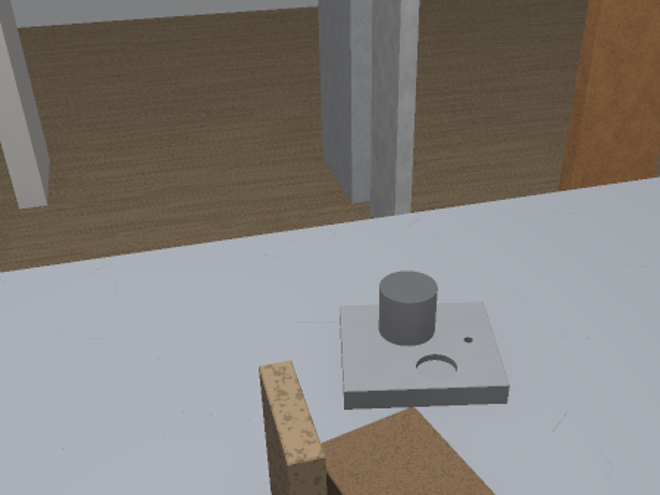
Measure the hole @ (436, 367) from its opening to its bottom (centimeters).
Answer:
0.5
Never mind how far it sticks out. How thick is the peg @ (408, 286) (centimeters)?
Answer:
3.8
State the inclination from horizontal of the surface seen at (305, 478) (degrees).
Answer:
90
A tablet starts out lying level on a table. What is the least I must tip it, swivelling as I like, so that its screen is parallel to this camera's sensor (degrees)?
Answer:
59
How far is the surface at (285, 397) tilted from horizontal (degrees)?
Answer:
0
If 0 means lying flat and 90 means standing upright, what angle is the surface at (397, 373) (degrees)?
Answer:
0
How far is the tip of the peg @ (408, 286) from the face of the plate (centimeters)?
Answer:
3.5
